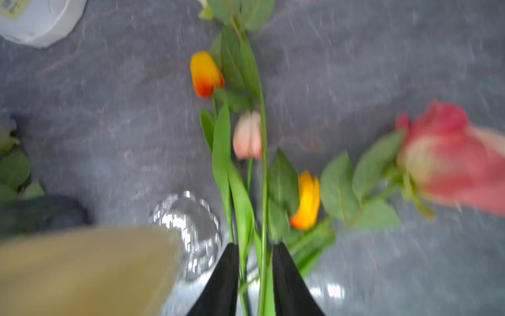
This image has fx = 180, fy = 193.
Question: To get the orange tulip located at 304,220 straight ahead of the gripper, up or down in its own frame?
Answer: down

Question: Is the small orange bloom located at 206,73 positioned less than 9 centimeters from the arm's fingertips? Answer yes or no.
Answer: no

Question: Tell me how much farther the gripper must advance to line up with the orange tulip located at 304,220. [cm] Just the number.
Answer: 5.3

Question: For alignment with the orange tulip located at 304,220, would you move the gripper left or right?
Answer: right

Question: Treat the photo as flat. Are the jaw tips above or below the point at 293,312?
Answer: above

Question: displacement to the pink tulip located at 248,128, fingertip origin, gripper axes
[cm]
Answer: left 0.7, up 3.3 and forward 9.6

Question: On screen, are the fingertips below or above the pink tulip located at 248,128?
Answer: below

